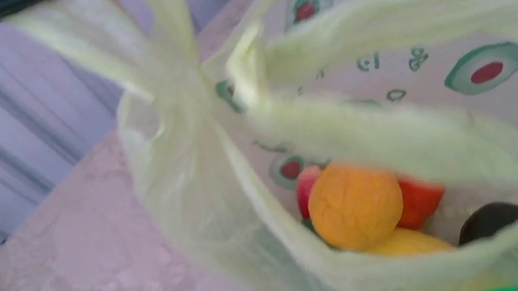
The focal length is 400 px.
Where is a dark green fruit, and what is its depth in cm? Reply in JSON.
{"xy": [490, 219], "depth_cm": 31.5}
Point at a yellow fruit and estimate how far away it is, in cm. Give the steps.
Pixel: (354, 204)
Edges: (309, 200), (400, 216)
Span in pixels = √((400 - 309)² + (216 - 200)²) = 92 px
True span ≈ 6.9 cm
Depth = focal length × true span / span in pixels = 400 × 6.9 / 92 = 30.0 cm
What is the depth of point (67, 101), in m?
0.669
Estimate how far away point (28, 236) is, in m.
0.599
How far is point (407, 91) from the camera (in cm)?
45.4
